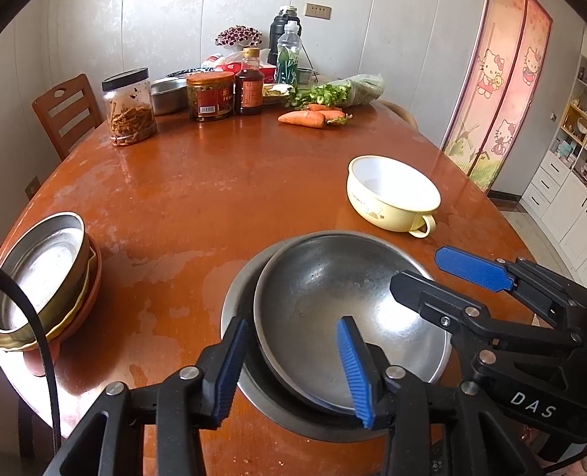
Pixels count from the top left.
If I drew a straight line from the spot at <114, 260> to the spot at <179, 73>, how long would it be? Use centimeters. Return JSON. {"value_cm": 81.2}
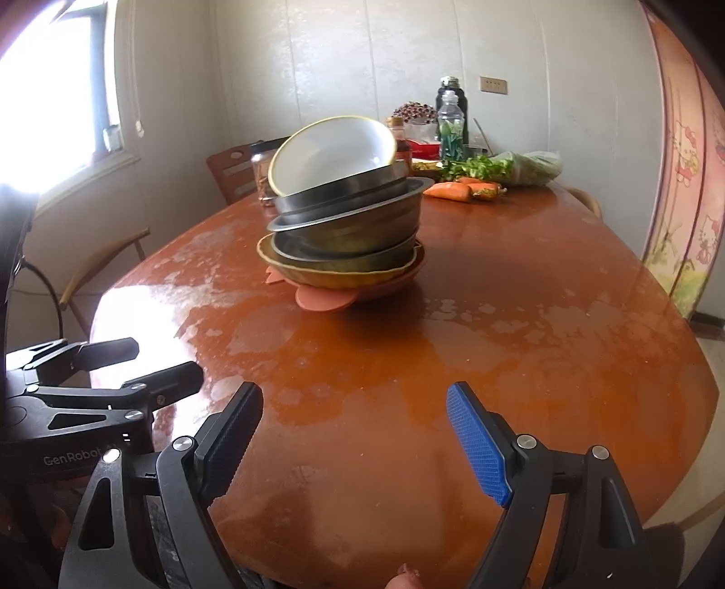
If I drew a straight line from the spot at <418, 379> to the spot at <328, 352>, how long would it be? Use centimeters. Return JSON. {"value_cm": 6.6}
